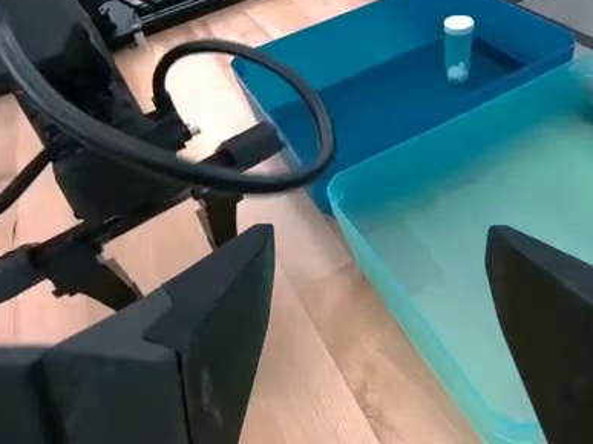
To come in line with the gripper, the white cap at x=460, y=23 has to travel across the image to the left.
Gripper direction (vertical, image) to get away from the white cap at x=460, y=23: down.
